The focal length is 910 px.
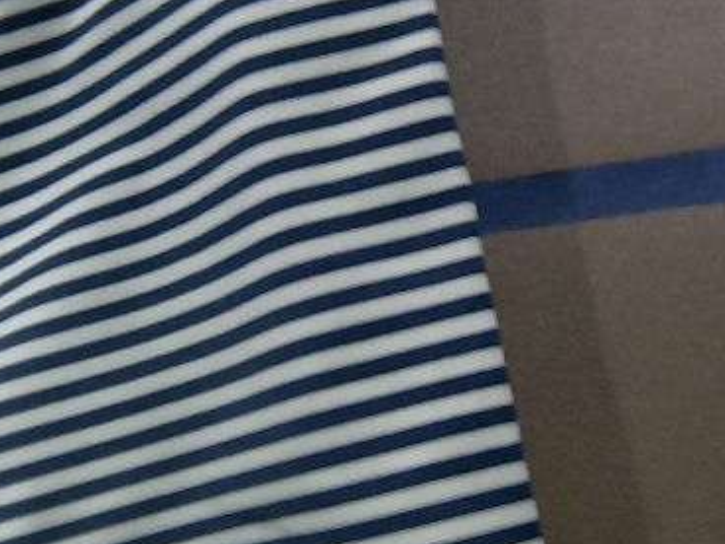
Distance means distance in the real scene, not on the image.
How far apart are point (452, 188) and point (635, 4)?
4.7 cm

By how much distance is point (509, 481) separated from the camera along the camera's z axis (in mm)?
151

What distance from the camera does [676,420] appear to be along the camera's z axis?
154mm

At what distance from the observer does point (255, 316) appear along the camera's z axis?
0.561 feet

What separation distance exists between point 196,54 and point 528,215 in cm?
7.2

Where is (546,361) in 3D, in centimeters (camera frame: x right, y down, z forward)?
(3.3, 1.6, 16.1)

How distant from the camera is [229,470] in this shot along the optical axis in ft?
0.554

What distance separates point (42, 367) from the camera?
0.603 feet

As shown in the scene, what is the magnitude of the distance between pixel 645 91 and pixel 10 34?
128mm

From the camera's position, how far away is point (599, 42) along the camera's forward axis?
0.166 meters

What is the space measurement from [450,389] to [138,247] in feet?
0.225

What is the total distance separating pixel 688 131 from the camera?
16.0 centimetres

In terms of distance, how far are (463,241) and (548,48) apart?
40 mm

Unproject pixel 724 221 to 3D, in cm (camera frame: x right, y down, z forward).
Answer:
(6.3, -0.9, 15.6)

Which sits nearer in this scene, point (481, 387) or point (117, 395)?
point (481, 387)

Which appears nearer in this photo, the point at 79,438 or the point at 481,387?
the point at 481,387

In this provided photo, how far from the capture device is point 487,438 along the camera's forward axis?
0.154 metres

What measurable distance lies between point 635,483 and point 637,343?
24mm

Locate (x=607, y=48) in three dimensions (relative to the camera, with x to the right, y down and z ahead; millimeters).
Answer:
(45, -41, 165)

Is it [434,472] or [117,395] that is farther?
[117,395]

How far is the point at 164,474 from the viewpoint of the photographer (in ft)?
0.571
